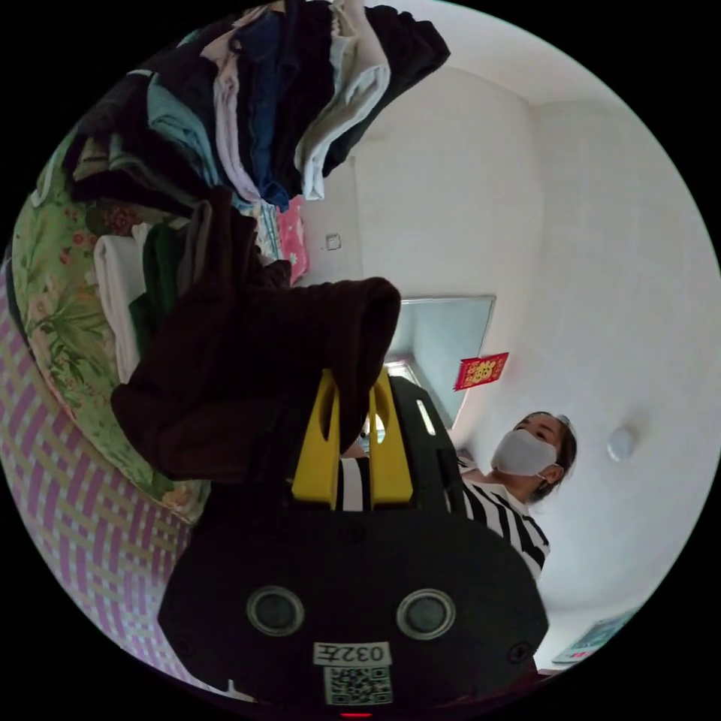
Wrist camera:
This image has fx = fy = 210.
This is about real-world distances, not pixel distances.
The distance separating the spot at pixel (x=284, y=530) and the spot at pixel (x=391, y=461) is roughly 0.043 m.
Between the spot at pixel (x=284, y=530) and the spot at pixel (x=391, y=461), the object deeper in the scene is the spot at pixel (x=391, y=461).
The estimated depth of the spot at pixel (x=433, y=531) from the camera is 0.047 m.
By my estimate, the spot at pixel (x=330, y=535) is 0.046 m from the camera.
